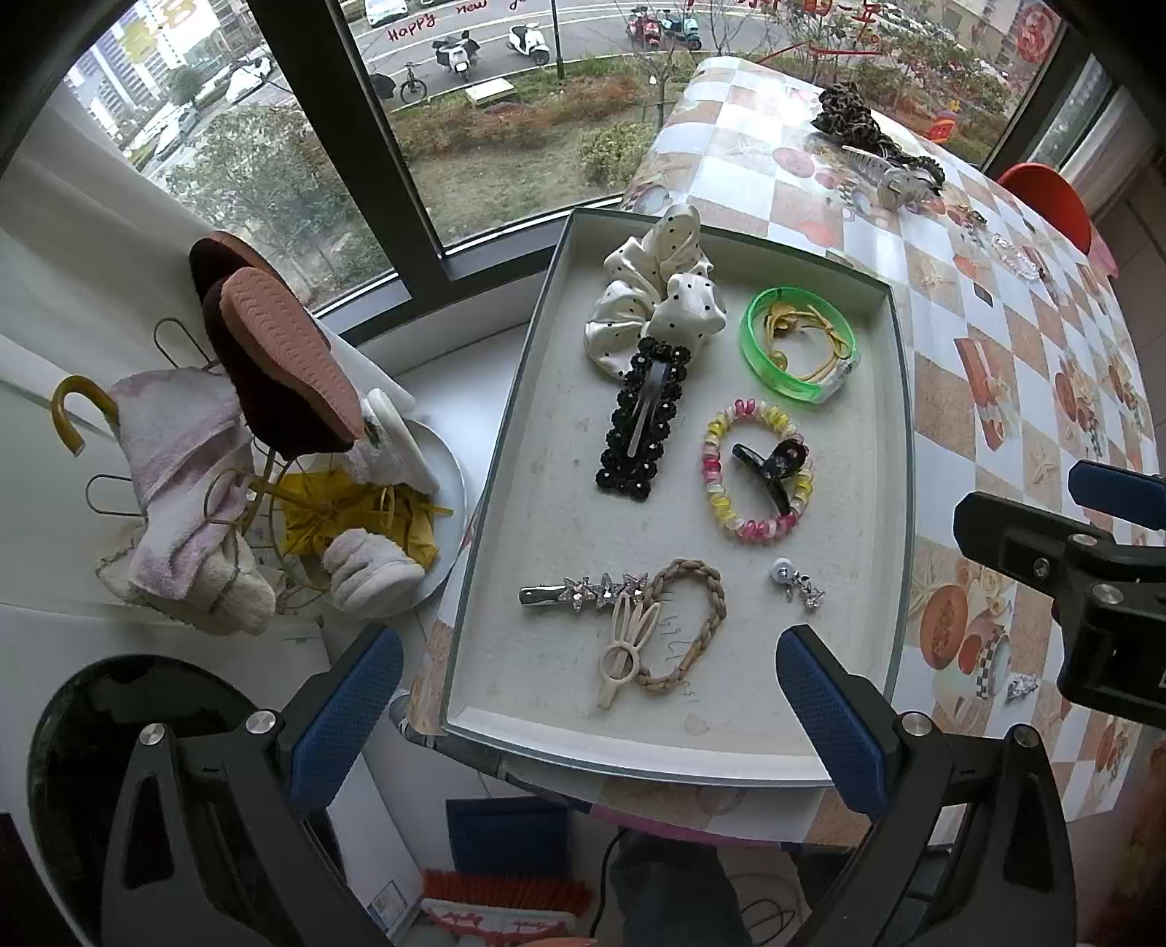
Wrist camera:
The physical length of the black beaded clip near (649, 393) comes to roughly 3.2 in.
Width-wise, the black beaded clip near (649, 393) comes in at 1.1 in.
